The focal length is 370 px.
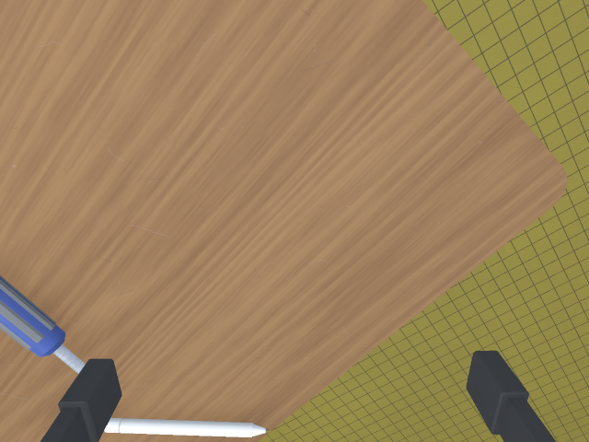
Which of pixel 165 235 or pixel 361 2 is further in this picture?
pixel 165 235

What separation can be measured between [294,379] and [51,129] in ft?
0.614

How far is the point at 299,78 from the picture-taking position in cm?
16.0

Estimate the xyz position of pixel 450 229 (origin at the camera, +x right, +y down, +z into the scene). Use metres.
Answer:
(0.079, 0.004, 0.188)

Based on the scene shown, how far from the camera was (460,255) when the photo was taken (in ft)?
0.636

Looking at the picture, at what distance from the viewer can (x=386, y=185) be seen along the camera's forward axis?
0.587ft

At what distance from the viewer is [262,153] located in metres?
0.173

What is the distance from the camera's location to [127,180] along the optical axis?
17.8 centimetres

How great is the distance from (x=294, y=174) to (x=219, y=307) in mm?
87

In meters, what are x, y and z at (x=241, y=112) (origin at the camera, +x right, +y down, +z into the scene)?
(-0.024, -0.048, 0.166)

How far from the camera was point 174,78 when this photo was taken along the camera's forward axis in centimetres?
16.0

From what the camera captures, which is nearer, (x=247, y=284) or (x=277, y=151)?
(x=277, y=151)

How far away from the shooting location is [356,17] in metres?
0.151

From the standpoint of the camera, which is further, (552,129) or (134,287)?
(134,287)

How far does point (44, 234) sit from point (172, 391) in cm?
12.0

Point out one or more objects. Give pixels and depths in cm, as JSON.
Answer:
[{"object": "screwdriver", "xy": [32, 327], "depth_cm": 19.5}, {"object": "pen", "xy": [183, 427], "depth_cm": 23.5}]

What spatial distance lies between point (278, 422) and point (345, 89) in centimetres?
20.7

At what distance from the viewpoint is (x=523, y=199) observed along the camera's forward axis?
0.182m
